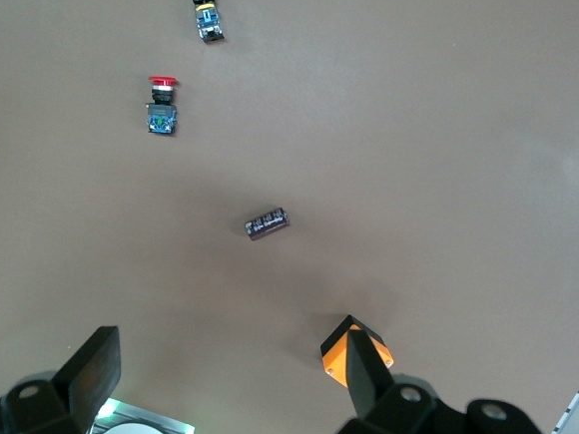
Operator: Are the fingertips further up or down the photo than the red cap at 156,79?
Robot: Down.
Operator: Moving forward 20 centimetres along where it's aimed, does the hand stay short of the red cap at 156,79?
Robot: Yes.
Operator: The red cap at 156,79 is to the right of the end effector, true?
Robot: No.
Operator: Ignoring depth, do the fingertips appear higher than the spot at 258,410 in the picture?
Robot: Yes.
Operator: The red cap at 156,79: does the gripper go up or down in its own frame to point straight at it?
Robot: Up.
